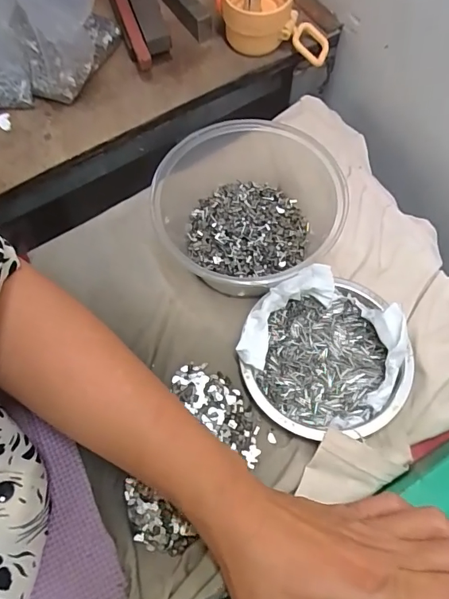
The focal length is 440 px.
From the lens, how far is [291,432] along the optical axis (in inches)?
12.26

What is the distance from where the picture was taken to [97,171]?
0.449 metres

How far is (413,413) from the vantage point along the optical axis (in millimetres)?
326

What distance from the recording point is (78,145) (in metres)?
0.397

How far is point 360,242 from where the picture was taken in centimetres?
39.0

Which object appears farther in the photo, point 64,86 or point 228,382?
point 64,86

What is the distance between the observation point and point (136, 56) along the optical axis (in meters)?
0.413

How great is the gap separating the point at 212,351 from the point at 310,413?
0.087 metres

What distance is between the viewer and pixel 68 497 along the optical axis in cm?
31.6

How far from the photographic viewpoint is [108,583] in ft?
0.975

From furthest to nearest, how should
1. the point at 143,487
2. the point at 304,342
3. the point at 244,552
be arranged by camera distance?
the point at 304,342 → the point at 143,487 → the point at 244,552

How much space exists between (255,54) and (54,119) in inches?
8.07

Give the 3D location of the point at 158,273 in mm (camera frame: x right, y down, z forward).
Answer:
(-56, -22, 371)

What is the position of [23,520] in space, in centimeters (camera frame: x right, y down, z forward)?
(-12.7, 14.0, 27.7)

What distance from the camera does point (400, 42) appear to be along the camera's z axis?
39.6 centimetres

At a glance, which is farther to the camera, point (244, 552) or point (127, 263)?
point (127, 263)

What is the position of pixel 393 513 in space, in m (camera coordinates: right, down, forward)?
(0.090, 0.115, 0.242)

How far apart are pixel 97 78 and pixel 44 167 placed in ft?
0.377

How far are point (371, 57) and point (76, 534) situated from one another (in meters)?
0.492

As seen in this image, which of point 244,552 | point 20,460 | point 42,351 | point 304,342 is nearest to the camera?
point 244,552

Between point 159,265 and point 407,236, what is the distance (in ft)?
0.732

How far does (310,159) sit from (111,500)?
0.295 meters

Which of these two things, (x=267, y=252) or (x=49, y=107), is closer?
(x=267, y=252)
